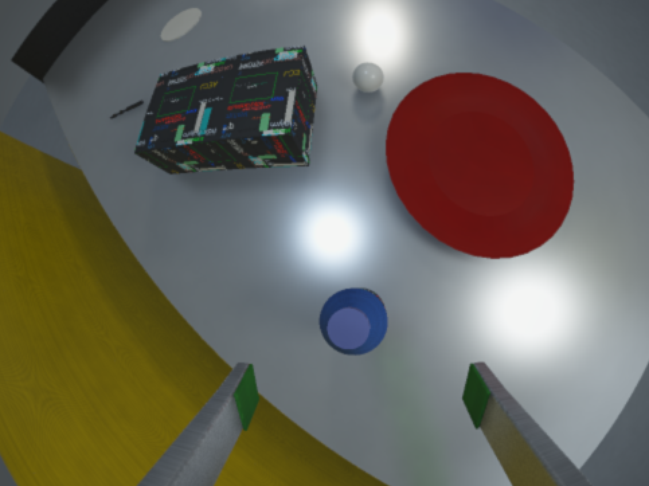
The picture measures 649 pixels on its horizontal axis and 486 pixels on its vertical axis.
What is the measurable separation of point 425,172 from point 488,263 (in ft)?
0.441

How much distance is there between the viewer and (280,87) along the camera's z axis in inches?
11.91

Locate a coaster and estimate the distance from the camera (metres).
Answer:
(180, 24), 0.482 metres

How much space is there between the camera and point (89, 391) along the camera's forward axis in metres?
0.366

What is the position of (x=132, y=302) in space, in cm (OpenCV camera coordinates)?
(-53.2, 16.5, 70.1)

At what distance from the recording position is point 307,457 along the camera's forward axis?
62.6cm

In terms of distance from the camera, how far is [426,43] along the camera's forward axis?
0.374 metres

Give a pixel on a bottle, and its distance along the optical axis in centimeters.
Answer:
[352,321], 20.6 centimeters

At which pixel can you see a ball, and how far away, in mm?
[368, 77], 339 mm

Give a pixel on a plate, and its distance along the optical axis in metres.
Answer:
[480,165], 0.331 metres

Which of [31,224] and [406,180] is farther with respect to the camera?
[31,224]

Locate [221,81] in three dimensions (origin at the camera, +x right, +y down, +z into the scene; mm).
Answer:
(-133, -199, 321)

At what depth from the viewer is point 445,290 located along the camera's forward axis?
0.323 metres

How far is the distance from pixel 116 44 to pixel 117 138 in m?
0.364

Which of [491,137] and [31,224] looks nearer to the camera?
[491,137]

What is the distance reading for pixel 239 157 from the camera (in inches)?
13.91

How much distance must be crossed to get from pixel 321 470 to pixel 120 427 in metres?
0.488

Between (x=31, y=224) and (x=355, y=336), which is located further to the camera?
(x=31, y=224)

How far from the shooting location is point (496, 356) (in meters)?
0.299

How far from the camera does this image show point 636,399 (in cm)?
70.4

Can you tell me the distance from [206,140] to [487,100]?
1.200 ft

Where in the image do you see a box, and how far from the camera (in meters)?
(233, 113), 0.308 meters
